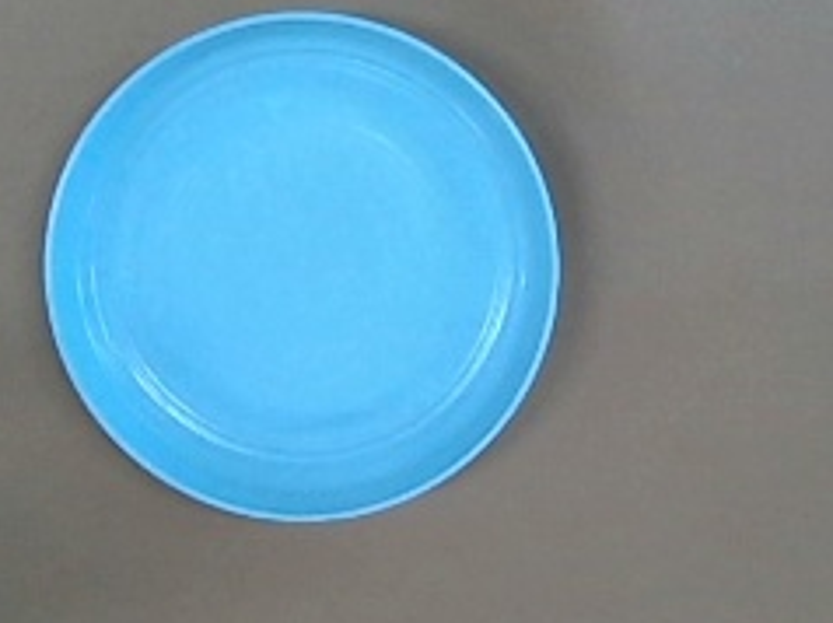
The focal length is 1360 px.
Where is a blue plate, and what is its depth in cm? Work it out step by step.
Pixel: (299, 267)
Endpoints: (43, 266), (561, 266)
Span in pixels = 561 - 43 = 518 px
Real span ≈ 19.9 cm
Distance from the camera = focal length × real span / span in pixels = 1360 × 19.9 / 518 = 52.2 cm
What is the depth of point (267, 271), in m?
0.541
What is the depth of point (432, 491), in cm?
55.5
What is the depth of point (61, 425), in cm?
55.4
